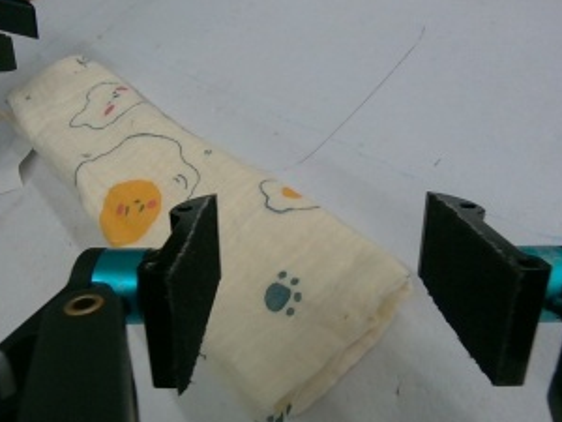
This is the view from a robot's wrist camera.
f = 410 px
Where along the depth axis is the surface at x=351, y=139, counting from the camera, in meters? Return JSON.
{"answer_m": 0.207}
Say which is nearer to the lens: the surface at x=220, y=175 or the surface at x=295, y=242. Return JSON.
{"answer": "surface at x=295, y=242"}
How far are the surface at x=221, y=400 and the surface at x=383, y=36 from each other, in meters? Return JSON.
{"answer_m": 0.215}
